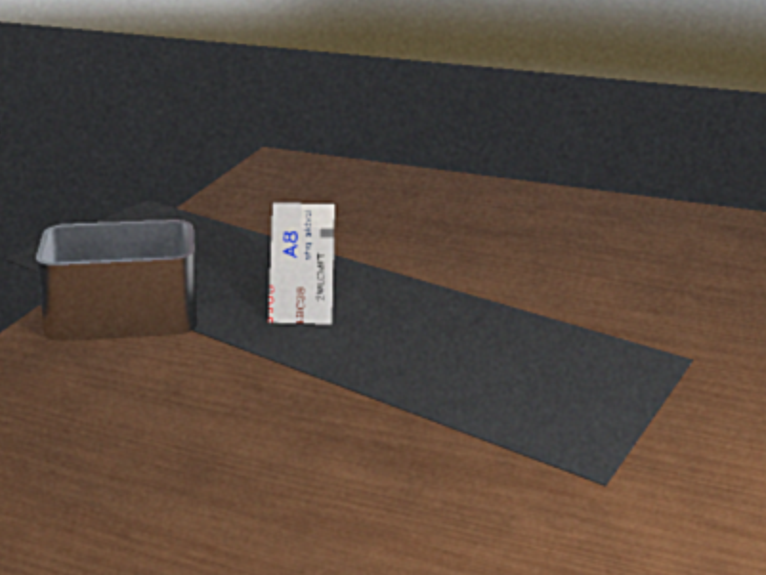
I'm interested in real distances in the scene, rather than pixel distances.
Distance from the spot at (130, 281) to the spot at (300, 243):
17.2 cm
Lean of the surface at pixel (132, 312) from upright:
0°
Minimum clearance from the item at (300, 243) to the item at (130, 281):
6.9 cm
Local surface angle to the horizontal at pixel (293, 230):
56°
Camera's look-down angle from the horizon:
26°
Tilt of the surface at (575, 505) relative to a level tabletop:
0°
